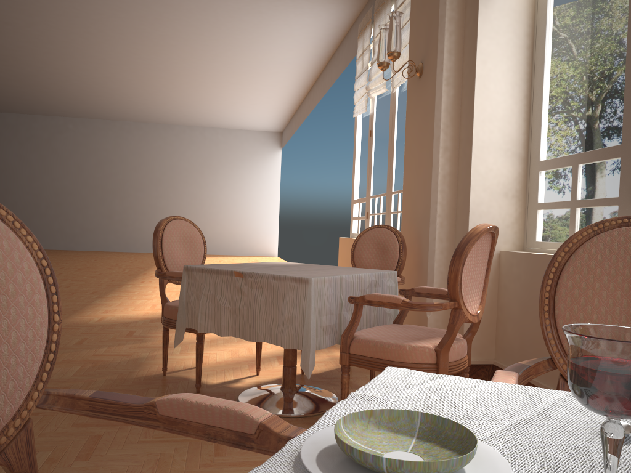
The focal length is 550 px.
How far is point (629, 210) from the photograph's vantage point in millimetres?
2388

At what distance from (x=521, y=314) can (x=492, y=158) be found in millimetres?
904

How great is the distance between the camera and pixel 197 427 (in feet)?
2.52

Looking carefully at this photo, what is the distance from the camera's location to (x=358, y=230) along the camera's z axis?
277 inches

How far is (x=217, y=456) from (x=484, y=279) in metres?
1.32

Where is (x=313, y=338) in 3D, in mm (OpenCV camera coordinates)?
(-6, 390, 2237)

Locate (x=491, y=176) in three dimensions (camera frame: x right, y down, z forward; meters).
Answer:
(1.02, -0.39, 3.16)

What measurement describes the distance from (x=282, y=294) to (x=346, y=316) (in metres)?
0.33

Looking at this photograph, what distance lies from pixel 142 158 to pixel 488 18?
15127 mm

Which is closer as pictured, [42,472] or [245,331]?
[42,472]

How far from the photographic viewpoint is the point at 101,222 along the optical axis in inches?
656

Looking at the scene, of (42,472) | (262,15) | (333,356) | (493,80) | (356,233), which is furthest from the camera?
(262,15)

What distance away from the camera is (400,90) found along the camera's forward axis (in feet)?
18.4

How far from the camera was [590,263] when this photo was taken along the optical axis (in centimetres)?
114

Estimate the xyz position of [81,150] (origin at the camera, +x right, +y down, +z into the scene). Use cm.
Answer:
(-706, -280, 1651)

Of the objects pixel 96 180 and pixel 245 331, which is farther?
pixel 96 180

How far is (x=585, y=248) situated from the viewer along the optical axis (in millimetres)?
1157

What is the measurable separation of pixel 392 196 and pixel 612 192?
10.7 ft

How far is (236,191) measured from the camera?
682 inches

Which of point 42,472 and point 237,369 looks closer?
point 42,472

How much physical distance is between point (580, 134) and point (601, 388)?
2.77 metres

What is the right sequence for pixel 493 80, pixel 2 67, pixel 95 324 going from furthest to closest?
pixel 2 67 → pixel 95 324 → pixel 493 80

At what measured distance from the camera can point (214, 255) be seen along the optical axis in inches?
654
